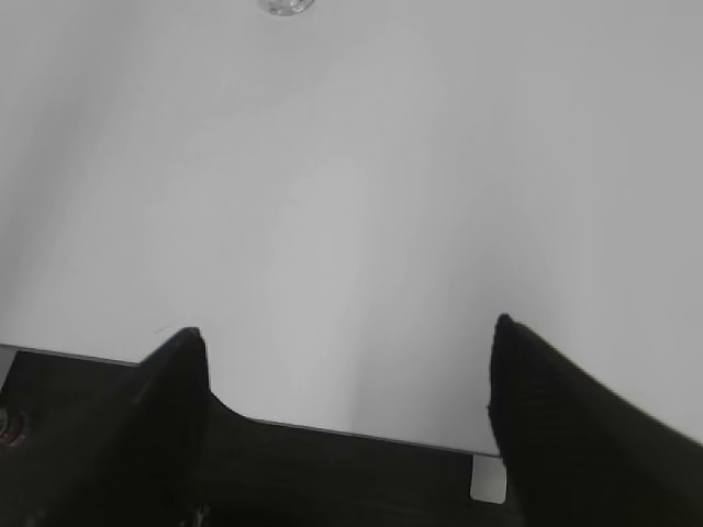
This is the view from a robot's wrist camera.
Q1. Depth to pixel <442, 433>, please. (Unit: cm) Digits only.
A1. 35.0

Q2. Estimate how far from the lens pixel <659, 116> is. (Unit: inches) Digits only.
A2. 17.7

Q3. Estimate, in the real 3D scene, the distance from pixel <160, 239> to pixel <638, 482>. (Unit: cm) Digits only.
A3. 39.9

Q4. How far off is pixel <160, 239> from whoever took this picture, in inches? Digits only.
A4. 16.5

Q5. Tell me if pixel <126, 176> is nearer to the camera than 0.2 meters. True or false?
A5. false

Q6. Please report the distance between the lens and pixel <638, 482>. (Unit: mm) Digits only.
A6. 65

